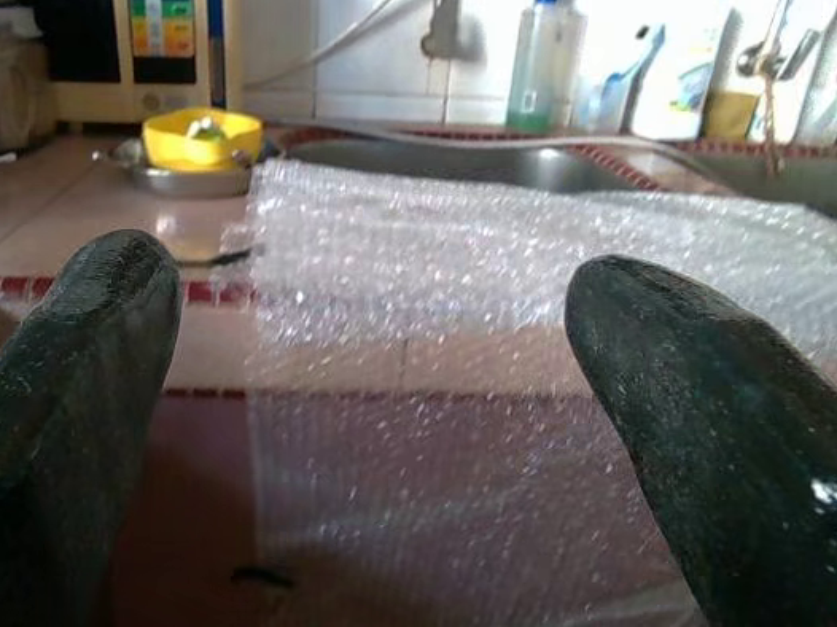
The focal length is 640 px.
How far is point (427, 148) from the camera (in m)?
0.862
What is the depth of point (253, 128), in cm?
61.9
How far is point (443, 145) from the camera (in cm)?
86.1
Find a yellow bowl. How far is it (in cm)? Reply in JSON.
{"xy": [172, 150], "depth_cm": 56.2}
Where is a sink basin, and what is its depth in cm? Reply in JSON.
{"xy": [537, 169], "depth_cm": 87.7}
